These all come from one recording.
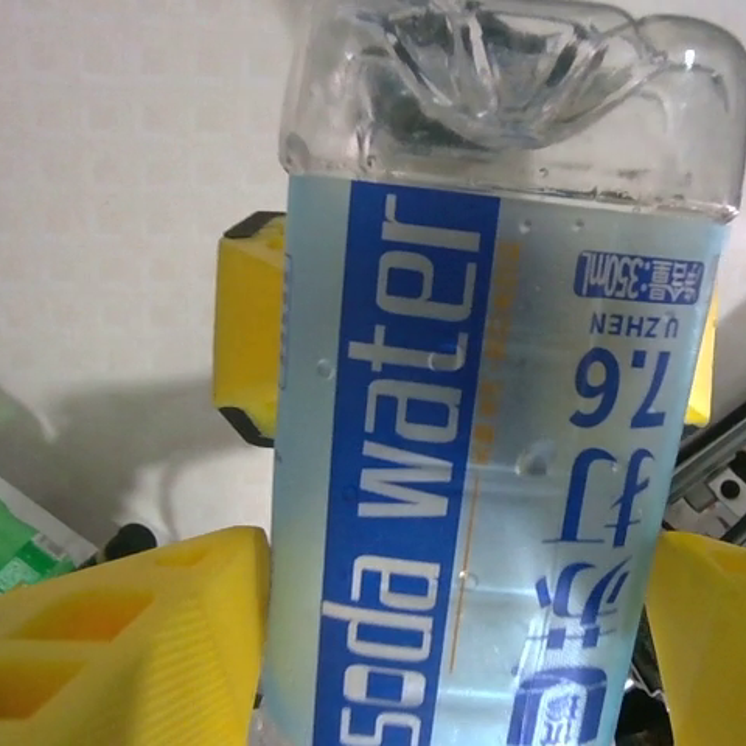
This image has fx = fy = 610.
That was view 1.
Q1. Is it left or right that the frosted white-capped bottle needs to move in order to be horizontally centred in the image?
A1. Left.

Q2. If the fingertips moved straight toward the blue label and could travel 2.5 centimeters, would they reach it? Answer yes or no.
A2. No.

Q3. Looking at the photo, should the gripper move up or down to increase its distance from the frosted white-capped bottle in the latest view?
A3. Down.

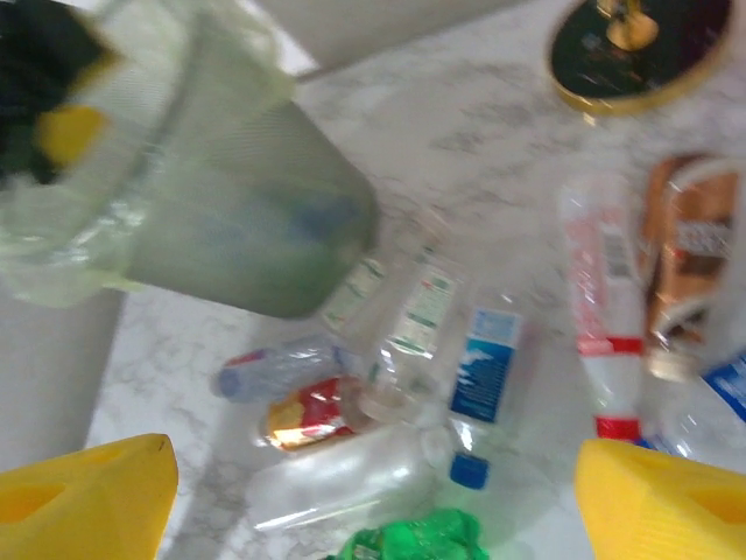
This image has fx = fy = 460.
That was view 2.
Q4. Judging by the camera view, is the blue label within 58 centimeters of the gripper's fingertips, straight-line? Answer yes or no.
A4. Yes.

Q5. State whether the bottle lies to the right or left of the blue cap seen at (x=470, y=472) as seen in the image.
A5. Left.

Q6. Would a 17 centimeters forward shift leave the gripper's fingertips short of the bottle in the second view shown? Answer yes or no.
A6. Yes.

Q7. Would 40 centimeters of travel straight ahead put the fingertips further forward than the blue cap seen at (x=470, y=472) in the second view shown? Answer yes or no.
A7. Yes.

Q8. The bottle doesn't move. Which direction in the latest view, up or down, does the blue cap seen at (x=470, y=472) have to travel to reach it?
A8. Up.

